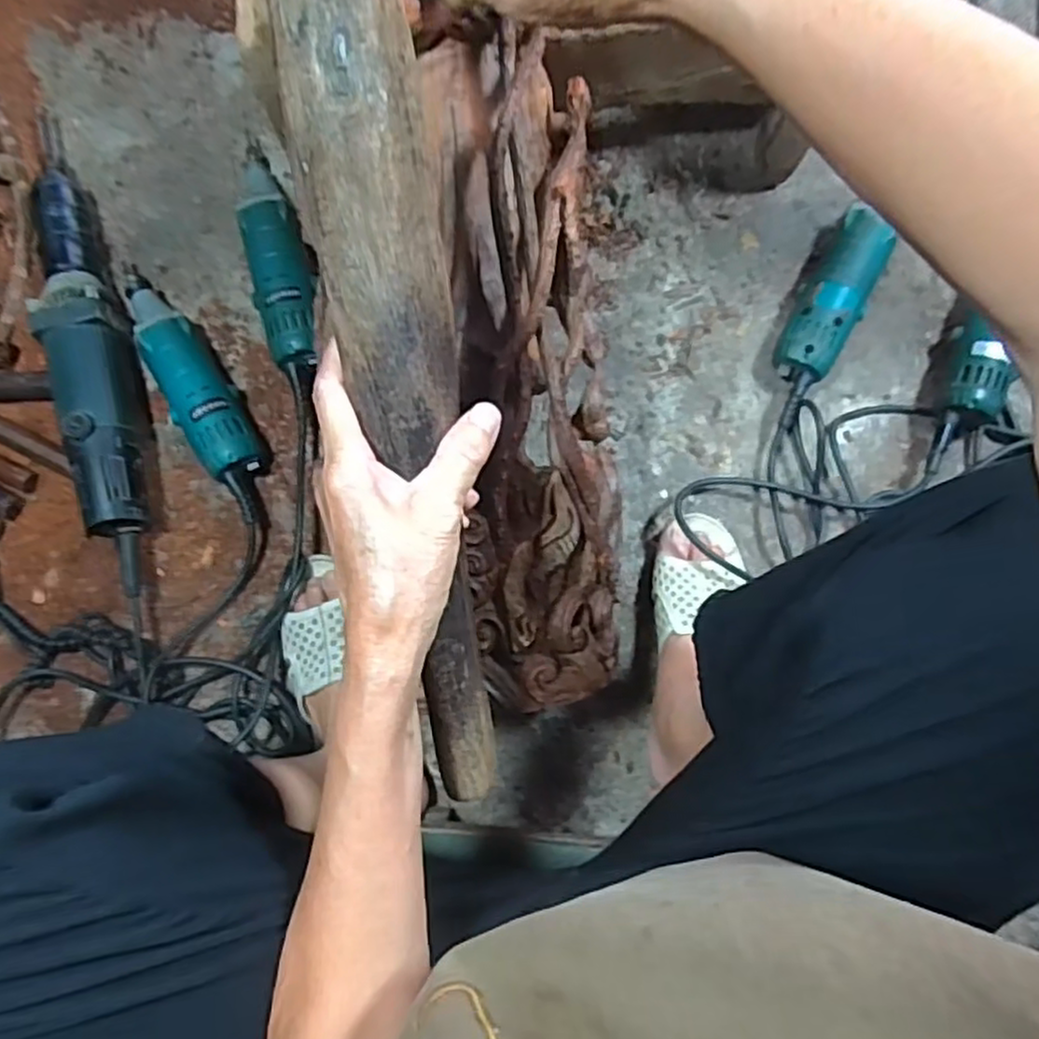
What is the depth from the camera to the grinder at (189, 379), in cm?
64.8
